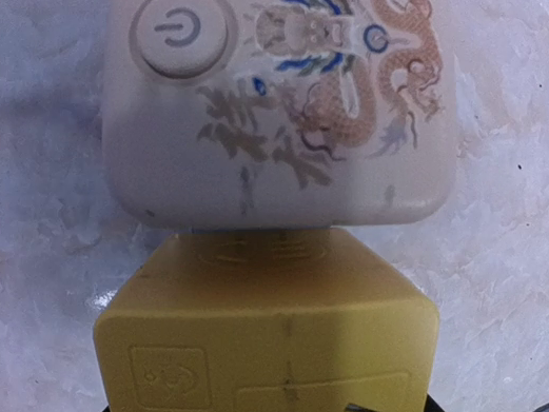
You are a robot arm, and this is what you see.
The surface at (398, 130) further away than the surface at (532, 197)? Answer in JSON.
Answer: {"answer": false}
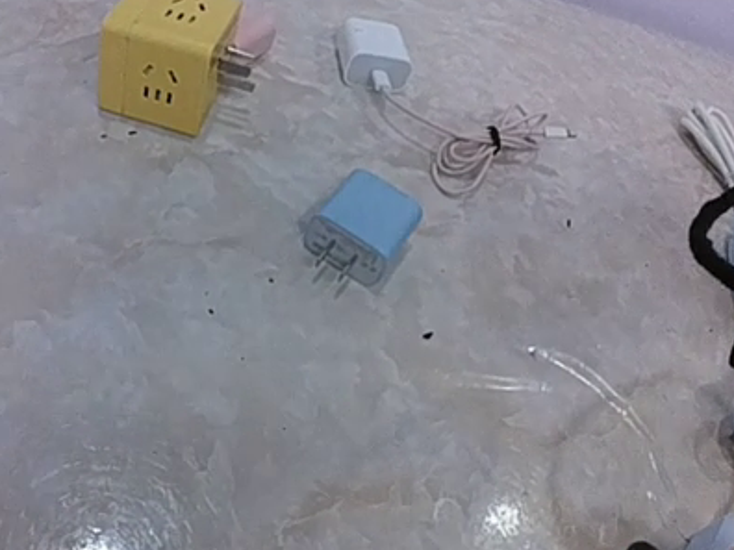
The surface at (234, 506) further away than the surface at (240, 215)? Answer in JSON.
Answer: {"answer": false}
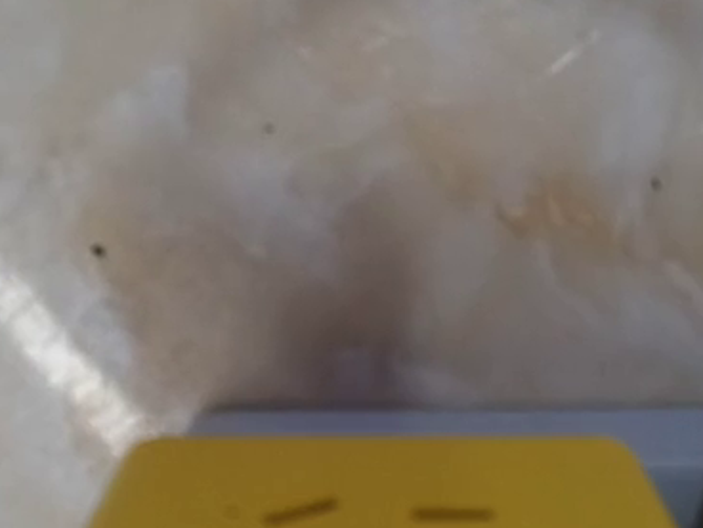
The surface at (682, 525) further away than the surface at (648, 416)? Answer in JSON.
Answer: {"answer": false}
